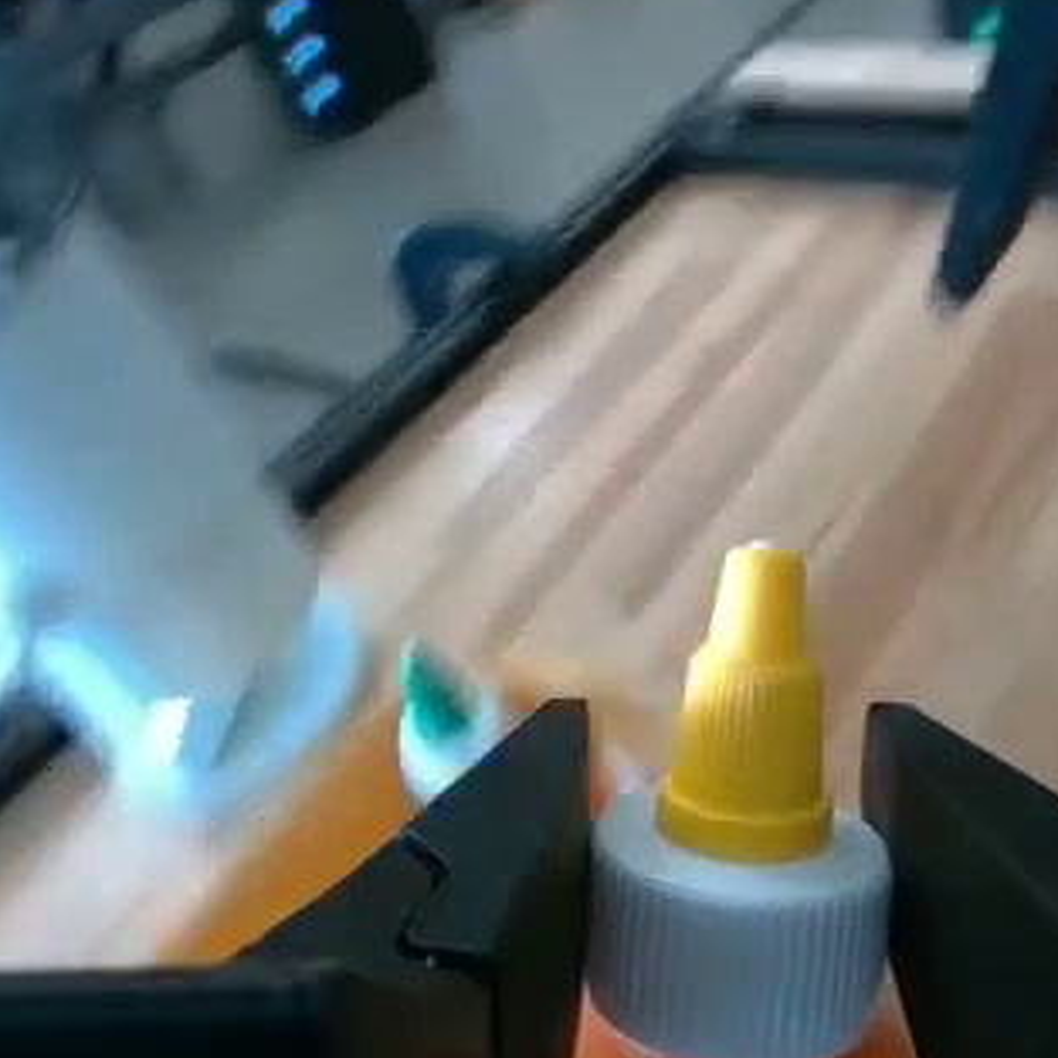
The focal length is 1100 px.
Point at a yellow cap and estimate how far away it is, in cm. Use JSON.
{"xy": [747, 812], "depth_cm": 8.9}
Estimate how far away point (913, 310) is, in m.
0.542
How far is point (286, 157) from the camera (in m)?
3.462
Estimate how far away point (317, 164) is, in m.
3.341
